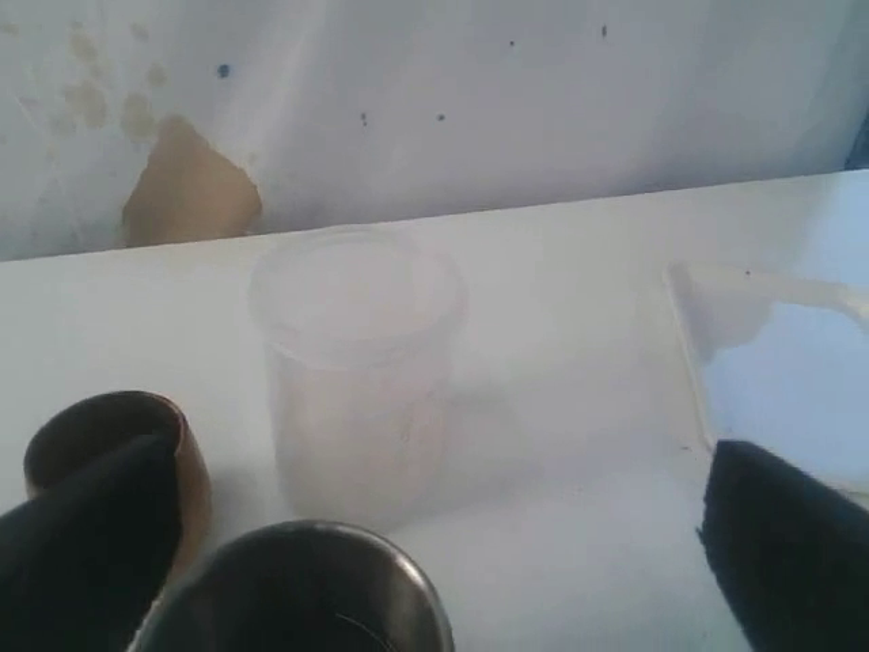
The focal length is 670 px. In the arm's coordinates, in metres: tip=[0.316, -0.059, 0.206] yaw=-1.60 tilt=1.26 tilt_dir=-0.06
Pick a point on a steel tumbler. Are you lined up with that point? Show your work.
Steel tumbler: at (300, 591)
Going straight down, the gripper lands: below the image
Gap right in the image ≈ -0.036 m
Gap up in the image ≈ 0.050 m
Image right, in the arm's axes = (cos(yaw), sin(yaw)) = (cos(-1.60), sin(-1.60)) = (-0.029, -1.000)
Image up, in the arm's axes = (-sin(yaw), cos(yaw)) = (1.000, -0.029)
Move = gap right × image right + gap up × image up = -0.036 × (-0.029, -1.000) + 0.050 × (1.000, -0.029) = (0.051, 0.035) m
Target = tip + move = (0.316, -0.059) + (0.051, 0.035) = (0.367, -0.024) m
Length of the move = √(0.051² + 0.035²) = 0.062 m
Lined up (within 0.02 m)? 0.062 ≥ 0.02, so no
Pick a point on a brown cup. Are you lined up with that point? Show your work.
Brown cup: at (110, 435)
Going straight down, the gripper lands: below the image
Gap right in the image ≈ -0.147 m
Gap up in the image ≈ 0.150 m
Image right, in the arm's axes = (cos(yaw), sin(yaw)) = (cos(-1.60), sin(-1.60)) = (-0.029, -1.000)
Image up, in the arm's axes = (-sin(yaw), cos(yaw)) = (1.000, -0.029)
Move = gap right × image right + gap up × image up = -0.147 × (-0.029, -1.000) + 0.150 × (1.000, -0.029) = (0.154, 0.143) m
Target = tip + move = (0.316, -0.059) + (0.154, 0.143) = (0.470, 0.084) m
Length of the move = √(0.154² + 0.143²) = 0.210 m
Lined up (within 0.02 m)? 0.210 ≥ 0.02, so no
